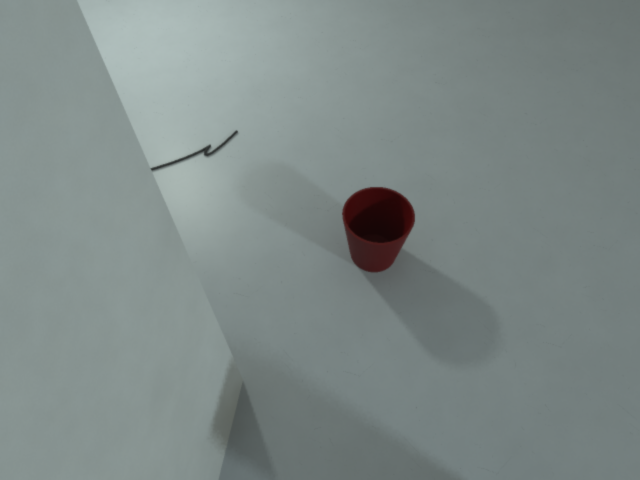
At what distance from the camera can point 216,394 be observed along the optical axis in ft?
1.57

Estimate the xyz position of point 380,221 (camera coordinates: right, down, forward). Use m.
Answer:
(0.084, -0.026, 0.680)

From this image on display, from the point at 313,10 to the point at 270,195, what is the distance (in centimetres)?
50.3

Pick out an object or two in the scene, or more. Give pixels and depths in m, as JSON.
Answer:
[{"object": "cup", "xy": [377, 225], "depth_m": 0.687}]

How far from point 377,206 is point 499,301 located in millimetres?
203

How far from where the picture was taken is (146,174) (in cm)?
27.6

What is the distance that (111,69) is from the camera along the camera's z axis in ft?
3.04

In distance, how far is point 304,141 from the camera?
813 millimetres

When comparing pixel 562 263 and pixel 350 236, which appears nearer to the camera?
pixel 350 236

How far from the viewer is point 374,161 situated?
0.79 meters

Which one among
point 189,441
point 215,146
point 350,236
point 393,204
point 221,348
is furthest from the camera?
point 215,146

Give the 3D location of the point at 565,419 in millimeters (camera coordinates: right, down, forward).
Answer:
(280, 205, 559)

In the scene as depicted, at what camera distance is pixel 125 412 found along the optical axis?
0.939 ft

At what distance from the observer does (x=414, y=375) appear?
590 millimetres

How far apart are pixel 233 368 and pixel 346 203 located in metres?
0.24

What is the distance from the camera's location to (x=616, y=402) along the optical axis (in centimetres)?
56.9

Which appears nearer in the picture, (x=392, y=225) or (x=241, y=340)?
(x=241, y=340)

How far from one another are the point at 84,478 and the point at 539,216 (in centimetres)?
66.6
